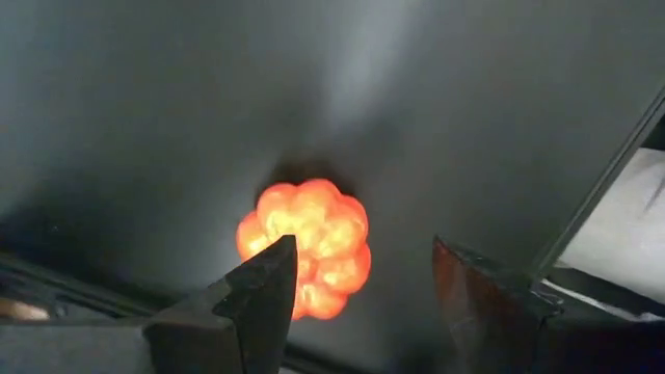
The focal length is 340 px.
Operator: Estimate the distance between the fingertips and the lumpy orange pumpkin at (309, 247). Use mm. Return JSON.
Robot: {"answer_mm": 72}
